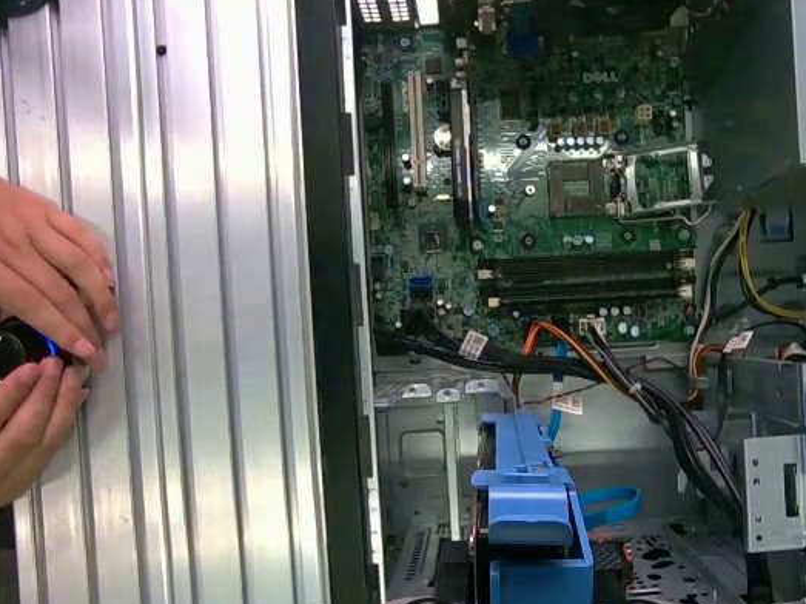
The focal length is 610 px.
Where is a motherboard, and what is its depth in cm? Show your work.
Location: (530, 181)
Edge pixels: (530, 42), (530, 319)
Size in pixels = 319 − 42 = 277 px
Real size ≈ 20.8 cm
Depth = focal length × real size / size in pixels = 610 × 20.8 / 277 = 45.8 cm
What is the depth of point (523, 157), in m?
0.463
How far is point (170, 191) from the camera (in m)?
0.476
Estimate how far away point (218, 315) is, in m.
0.477
